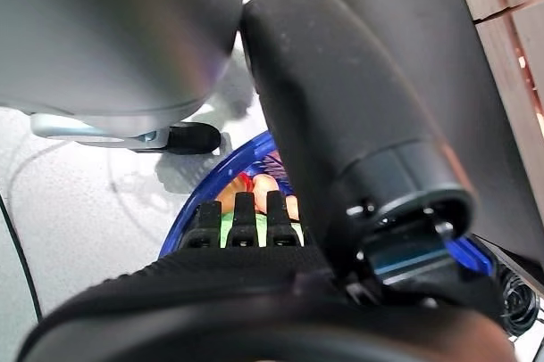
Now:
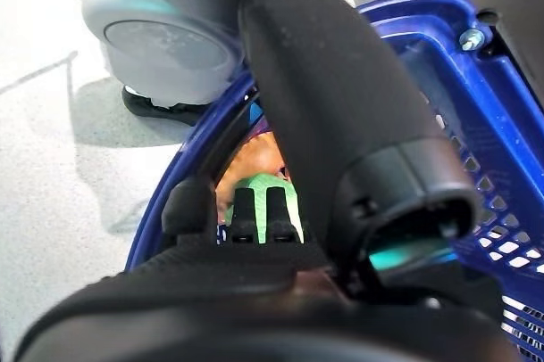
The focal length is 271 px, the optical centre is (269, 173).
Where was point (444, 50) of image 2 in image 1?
hidden
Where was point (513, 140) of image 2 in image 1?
hidden
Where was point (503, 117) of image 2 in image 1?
hidden
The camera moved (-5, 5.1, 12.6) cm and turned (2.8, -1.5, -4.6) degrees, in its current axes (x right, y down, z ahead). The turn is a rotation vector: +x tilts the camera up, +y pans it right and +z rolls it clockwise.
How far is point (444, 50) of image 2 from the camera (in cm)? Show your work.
Same point in image 1: hidden, so can't triangulate
Depth ≈ 16.8 cm
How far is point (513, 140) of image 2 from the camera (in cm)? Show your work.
Same point in image 1: hidden, so can't triangulate
Depth ≈ 18.2 cm
